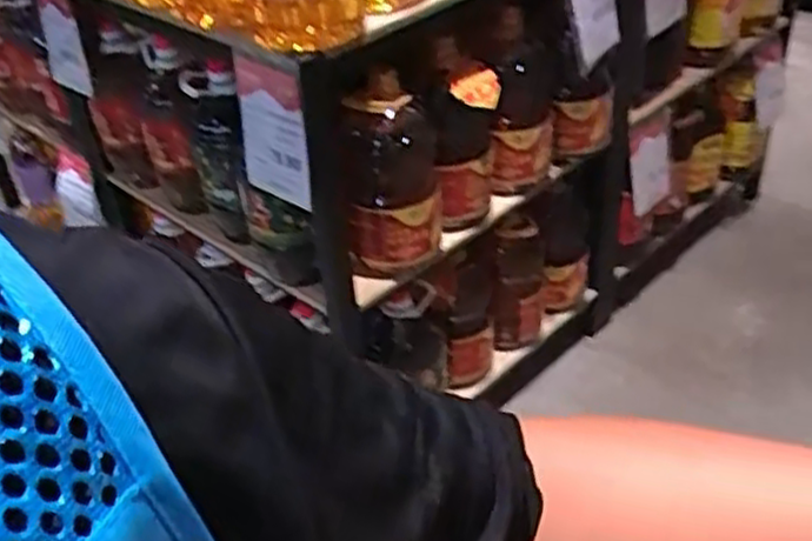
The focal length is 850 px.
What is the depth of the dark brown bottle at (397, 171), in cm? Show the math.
Edges: (384, 66), (400, 272)
Real size ≈ 33.7 cm
Apparent size = √((400 − 384)² + (272 − 66)²) = 207 px
Distance = focal length × real size / apparent size = 850 × 33.7 / 207 = 138.4 cm
